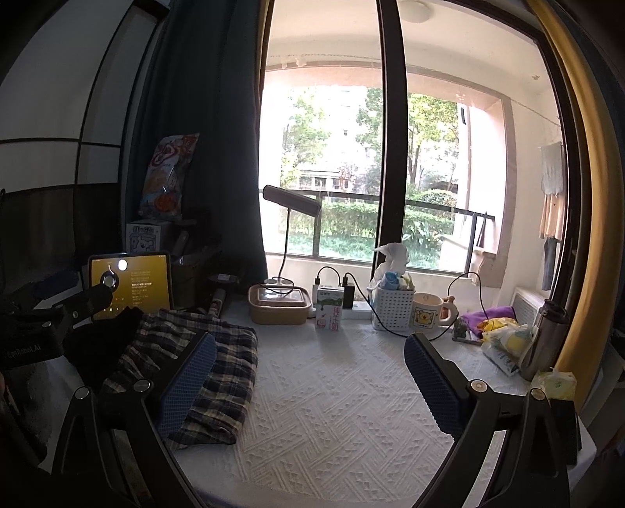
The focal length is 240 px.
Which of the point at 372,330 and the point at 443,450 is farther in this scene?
the point at 372,330

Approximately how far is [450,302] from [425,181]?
1.692 metres

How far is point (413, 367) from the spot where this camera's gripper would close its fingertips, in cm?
5.7

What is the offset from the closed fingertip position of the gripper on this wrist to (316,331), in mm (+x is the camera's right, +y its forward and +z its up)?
(15, 458, -125)

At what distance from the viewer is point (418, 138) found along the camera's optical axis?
1751 millimetres

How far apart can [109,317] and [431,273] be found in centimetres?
227.3

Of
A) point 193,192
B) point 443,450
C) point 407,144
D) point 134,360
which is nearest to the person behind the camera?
point 443,450

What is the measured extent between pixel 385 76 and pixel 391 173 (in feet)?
1.086

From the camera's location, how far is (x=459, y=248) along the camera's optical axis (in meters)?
2.001

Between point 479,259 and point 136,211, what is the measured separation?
98.03 inches

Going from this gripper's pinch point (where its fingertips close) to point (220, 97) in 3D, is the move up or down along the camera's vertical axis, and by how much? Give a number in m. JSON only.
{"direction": "up", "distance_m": 0.511}

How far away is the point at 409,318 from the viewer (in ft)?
1.911

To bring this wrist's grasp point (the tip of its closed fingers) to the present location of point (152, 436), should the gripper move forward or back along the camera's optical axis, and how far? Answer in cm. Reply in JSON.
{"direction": "back", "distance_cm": 8.4}

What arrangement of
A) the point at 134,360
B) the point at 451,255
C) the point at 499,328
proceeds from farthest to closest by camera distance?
1. the point at 451,255
2. the point at 499,328
3. the point at 134,360

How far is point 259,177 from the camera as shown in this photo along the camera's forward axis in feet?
1.969

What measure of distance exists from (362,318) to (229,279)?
0.381 m

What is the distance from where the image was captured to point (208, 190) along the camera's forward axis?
2.298 ft

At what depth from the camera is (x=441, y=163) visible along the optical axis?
70.41 inches

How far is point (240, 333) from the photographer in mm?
460

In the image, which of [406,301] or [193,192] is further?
[193,192]

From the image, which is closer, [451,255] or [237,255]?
[237,255]

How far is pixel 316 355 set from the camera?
0.490 m

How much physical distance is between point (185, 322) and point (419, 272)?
2028mm

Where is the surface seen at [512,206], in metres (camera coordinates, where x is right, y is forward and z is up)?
(1.874, 1.593, 0.560)

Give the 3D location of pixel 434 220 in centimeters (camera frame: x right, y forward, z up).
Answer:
(114.7, 198.4, 43.1)

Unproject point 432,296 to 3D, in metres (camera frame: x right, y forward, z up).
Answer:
(0.356, 0.636, -0.085)

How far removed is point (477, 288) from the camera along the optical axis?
1867mm
